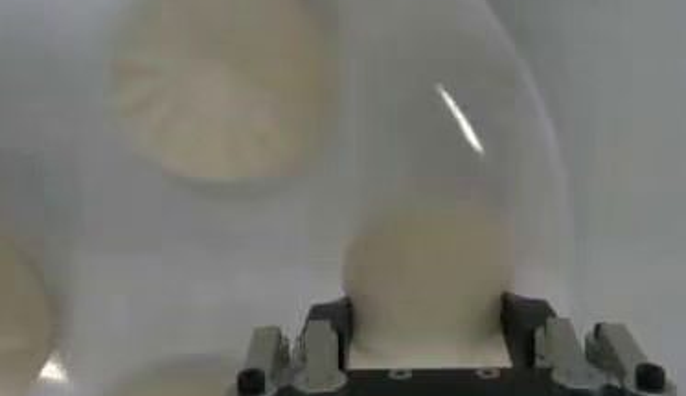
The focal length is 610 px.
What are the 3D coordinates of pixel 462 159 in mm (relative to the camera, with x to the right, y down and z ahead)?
(53, -17, 262)

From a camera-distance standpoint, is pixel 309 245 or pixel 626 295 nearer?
pixel 309 245

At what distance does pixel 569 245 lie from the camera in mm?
278

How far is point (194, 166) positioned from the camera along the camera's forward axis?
0.242m

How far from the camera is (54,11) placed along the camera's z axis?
0.737 ft

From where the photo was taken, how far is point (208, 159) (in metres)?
0.243

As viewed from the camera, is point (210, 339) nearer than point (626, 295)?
Yes

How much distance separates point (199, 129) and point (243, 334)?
0.084m

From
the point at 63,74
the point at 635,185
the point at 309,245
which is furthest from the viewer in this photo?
the point at 635,185

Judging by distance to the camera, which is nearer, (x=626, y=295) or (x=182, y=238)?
(x=182, y=238)

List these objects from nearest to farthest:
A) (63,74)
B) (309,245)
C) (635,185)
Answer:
(63,74), (309,245), (635,185)

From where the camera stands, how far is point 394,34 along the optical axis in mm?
249

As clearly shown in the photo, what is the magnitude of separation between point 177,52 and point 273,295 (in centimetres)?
10.3

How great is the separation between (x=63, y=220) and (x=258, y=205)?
7.1cm

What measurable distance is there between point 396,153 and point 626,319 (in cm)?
14.9

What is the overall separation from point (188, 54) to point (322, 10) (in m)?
0.056

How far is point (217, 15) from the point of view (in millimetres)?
237

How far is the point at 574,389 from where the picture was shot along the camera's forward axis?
5.82 inches

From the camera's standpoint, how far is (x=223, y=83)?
0.241 metres

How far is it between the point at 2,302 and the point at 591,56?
10.56 inches

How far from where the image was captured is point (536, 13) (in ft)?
0.893

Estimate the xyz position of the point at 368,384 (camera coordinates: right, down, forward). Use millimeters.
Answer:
(7, 49, 161)

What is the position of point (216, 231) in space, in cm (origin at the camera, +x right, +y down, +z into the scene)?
(-4.9, 1.3, 24.7)
